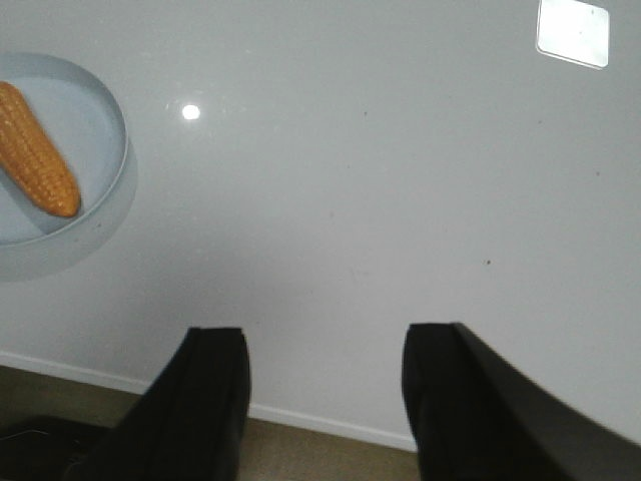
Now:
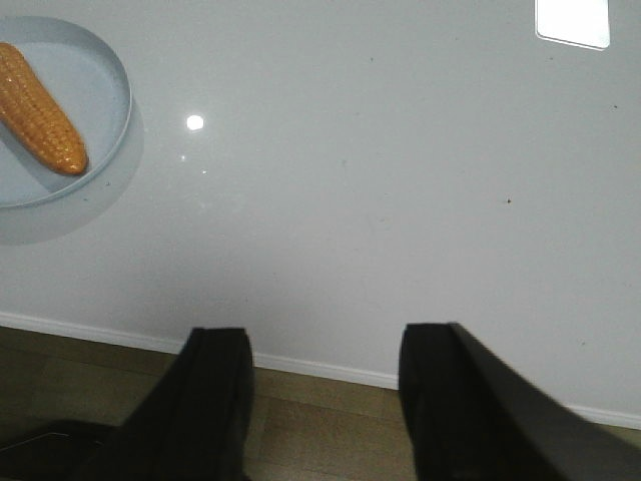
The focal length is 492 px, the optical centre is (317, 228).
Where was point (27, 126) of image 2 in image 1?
[22, 170]
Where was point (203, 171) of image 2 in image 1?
[193, 216]
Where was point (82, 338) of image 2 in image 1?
[69, 379]
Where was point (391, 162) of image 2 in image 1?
[375, 213]
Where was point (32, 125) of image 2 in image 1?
[27, 170]
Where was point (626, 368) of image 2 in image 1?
hidden
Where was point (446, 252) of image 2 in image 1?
[422, 304]
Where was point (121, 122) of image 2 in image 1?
[115, 163]
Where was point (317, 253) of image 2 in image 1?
[300, 301]
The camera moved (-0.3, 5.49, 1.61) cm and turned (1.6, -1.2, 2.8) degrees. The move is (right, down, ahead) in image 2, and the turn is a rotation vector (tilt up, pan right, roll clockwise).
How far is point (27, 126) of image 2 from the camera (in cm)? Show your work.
Match in image 1: (22, 170)
Lens distortion: small
With the camera's turn undone = (22, 170) rotated by (-1.6, 1.2, -2.8) degrees = (34, 199)
Parallax in y = 199 - 126 = 73 px
Pixels from centre = 199 - 228 = -29 px
Depth = (focal length * move down - pixels from centre * move ahead) / parallax = (492 * 5.49 - (-29) * 1.61) / 73 = (2701.08 - (-46.69)) / 73 = 2747.77 / 73 = 37.6 cm
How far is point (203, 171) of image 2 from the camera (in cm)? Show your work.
Match in image 1: (193, 216)
Lens distortion: small
With the camera's turn undone = (193, 216) rotated by (-1.6, 1.2, -2.8) degrees = (204, 236)
Parallax in y = 236 - 171 = 65 px
Pixels from centre = 236 - 228 = 8 px
Depth = (focal length * move down - pixels from centre * move ahead) / parallax = (492 * 5.49 - 8 * 1.61) / 65 = (2701.08 - 12.88) / 65 = 2688.2 / 65 = 41.4 cm
